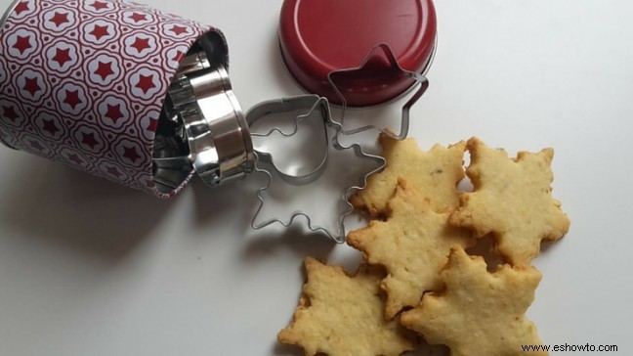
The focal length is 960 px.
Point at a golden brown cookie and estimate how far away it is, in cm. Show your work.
Pixel: (408, 246)
Endpoints: (392, 317), (416, 192)
Size in the image = √((416 - 392)² + (317 - 192)²) = 127 px
Physical size ≈ 6.5 cm
Depth = focal length × physical size / size in the image = 960 × 6.5 / 127 = 49.1 cm
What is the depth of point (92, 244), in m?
0.516
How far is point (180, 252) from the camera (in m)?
0.514
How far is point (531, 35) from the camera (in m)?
0.544
